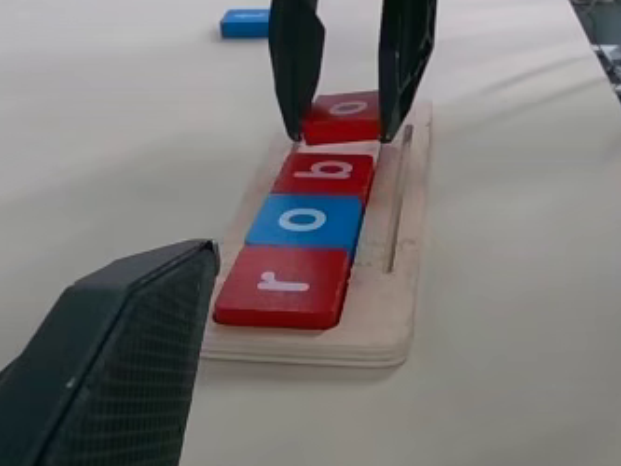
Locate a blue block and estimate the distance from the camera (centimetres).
245,23, 41 centimetres
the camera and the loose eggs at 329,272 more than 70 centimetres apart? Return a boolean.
I don't see the loose eggs anywhere in the frame.
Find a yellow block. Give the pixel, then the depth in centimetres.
This image doesn't seem to have a yellow block in it.
